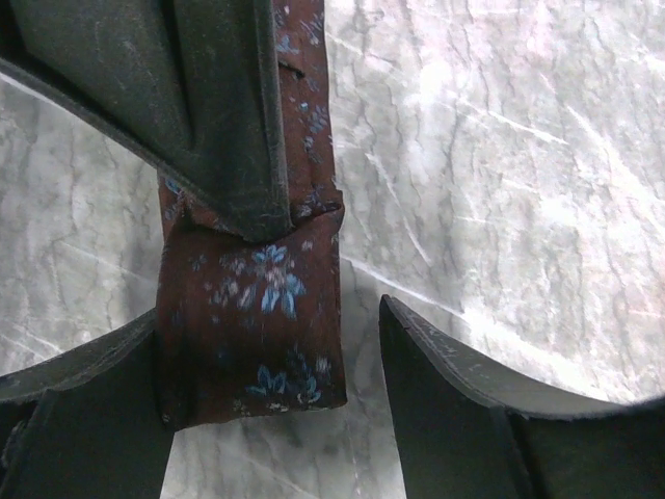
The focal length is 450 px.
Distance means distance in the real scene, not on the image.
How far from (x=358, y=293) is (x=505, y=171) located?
0.072m

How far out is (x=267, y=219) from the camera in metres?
0.111

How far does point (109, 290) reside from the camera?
0.151 m

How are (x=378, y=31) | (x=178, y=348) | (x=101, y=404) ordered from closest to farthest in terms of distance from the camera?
(x=101, y=404) < (x=178, y=348) < (x=378, y=31)

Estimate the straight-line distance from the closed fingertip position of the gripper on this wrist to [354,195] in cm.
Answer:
4.7

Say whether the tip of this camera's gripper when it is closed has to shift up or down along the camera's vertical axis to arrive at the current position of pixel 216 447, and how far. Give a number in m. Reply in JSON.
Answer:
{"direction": "down", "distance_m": 0.048}

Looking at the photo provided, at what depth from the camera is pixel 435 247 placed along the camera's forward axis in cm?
16.5

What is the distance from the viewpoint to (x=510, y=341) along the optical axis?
0.162 m

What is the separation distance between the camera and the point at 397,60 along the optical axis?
0.174 metres

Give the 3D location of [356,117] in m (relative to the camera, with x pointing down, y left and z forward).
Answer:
(-0.049, -0.009, 0.169)

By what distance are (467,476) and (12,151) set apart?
17.6 centimetres

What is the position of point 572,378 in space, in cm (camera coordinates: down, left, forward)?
(4.6, -8.4, 16.2)

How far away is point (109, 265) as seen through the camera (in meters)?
0.152

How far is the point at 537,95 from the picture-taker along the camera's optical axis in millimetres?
178

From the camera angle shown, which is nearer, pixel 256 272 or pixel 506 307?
pixel 256 272

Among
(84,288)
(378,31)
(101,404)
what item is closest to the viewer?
(101,404)

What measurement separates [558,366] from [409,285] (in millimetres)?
60

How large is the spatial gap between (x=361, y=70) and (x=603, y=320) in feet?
0.420

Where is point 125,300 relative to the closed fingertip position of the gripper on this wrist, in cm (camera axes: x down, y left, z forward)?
(-0.1, 5.7, 0.2)

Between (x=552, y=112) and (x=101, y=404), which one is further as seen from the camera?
(x=552, y=112)

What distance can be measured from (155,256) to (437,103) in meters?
0.119

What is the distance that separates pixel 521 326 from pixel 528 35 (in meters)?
0.114

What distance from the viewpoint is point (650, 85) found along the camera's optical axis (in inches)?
7.19

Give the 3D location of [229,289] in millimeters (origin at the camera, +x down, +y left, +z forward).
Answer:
(10, 26, 113)

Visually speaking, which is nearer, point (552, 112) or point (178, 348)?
point (178, 348)

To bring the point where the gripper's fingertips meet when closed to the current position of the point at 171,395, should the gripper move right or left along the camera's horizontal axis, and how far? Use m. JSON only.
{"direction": "left", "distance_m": 0.026}

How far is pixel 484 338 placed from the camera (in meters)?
0.161
